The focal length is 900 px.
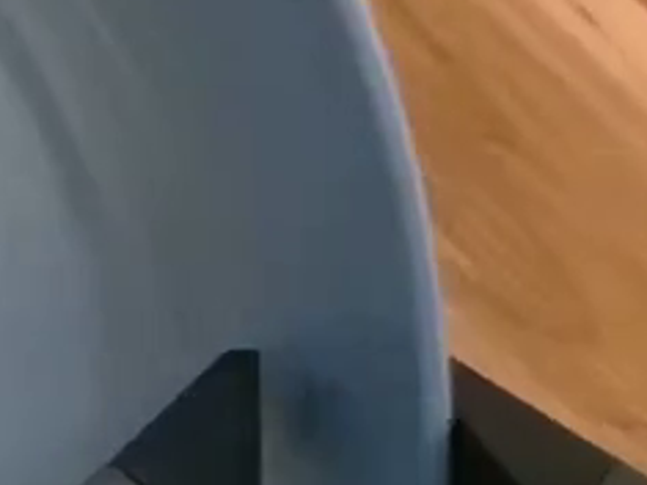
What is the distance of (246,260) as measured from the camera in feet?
0.36

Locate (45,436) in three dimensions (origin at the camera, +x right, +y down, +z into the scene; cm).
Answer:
(-3.9, 2.7, 12.2)

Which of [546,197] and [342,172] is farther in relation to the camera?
[546,197]

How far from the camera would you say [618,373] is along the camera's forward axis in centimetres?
12.4

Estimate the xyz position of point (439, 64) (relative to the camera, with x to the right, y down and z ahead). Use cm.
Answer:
(1.5, -2.3, 11.8)

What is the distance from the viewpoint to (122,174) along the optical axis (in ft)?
0.38

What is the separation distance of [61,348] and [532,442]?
6.7 cm

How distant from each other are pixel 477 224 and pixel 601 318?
0.069 ft

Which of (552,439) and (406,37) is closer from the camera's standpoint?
(552,439)

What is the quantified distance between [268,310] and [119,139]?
3.0cm

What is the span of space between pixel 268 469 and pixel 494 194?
0.05 m

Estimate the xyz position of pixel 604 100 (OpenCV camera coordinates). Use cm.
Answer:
(3.6, -1.8, 11.9)

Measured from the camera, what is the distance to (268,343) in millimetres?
110

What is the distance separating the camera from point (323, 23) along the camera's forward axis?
0.312 ft

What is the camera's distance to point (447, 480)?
0.09 m

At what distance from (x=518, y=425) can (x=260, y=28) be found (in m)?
0.05

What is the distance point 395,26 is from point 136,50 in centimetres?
3.4

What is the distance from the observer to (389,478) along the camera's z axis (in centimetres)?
9.6

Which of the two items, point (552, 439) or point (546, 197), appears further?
point (546, 197)

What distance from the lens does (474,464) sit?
82 mm

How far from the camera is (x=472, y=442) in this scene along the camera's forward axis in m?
0.08
